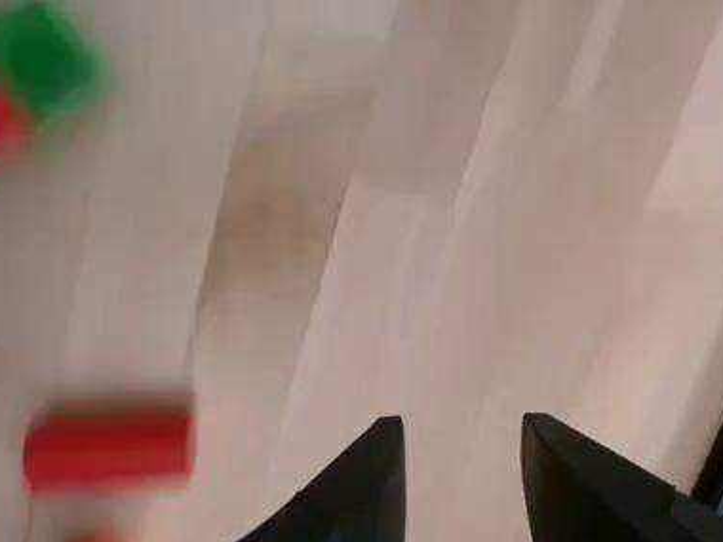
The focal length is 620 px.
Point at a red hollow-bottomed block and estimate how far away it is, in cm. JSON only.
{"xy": [109, 453], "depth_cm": 24.1}
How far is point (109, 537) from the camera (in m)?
0.276
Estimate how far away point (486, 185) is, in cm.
27.2
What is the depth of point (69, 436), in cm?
24.3
